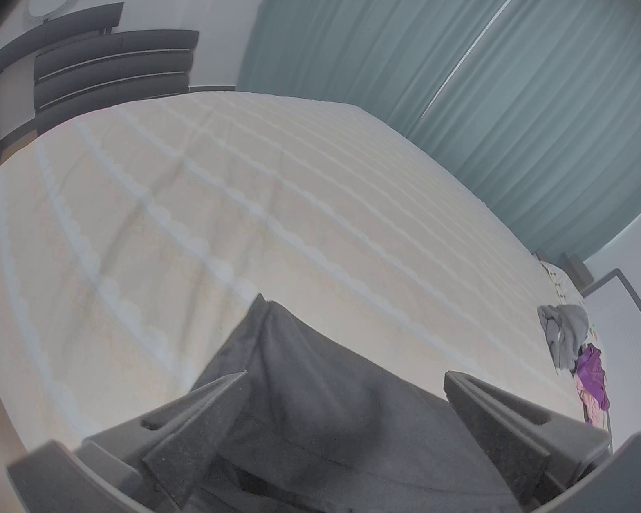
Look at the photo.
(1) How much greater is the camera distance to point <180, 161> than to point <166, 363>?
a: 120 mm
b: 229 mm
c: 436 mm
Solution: a: 120 mm
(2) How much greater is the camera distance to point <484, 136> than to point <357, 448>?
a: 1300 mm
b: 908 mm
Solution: b: 908 mm
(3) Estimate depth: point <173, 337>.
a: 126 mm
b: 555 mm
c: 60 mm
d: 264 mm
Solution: a: 126 mm
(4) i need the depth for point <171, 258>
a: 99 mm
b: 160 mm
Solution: b: 160 mm
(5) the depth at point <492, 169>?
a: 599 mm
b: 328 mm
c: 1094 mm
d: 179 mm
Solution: c: 1094 mm
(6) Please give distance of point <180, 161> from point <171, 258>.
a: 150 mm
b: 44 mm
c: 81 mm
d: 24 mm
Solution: a: 150 mm
